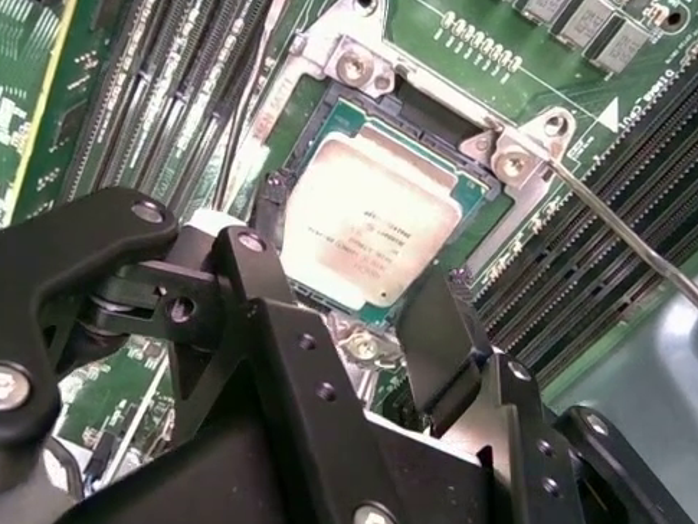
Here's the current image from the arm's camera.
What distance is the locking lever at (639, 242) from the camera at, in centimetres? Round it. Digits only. 11
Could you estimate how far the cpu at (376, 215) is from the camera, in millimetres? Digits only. 149
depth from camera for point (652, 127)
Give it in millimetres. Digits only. 141
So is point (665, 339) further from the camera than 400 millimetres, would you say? No
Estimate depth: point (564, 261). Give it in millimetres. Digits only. 166
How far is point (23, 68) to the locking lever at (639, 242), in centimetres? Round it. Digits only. 15
